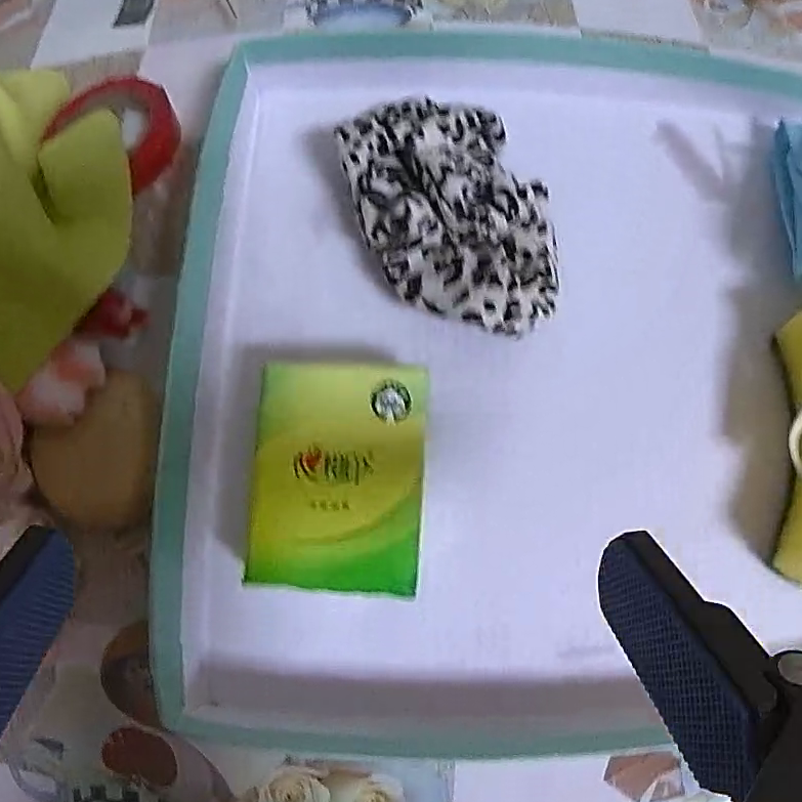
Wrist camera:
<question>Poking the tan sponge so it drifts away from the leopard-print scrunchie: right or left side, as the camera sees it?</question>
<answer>Right</answer>
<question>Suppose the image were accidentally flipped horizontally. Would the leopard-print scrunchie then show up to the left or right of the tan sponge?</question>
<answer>Left</answer>
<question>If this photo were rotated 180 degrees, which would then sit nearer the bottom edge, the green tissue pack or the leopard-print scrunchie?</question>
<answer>The leopard-print scrunchie</answer>
